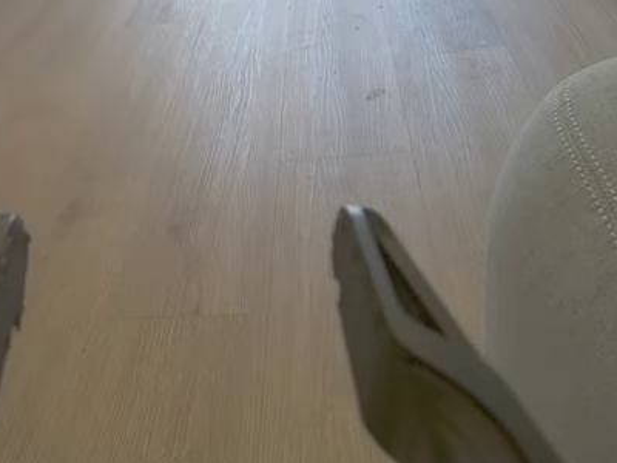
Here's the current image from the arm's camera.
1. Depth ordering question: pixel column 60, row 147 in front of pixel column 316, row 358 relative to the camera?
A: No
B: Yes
A
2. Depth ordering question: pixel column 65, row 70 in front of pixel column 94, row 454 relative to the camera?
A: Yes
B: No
B
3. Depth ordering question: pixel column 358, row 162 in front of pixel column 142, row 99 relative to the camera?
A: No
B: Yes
B
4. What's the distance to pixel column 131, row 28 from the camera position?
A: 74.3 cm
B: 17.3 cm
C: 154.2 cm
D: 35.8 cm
C
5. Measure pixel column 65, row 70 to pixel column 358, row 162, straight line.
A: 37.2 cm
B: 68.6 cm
B
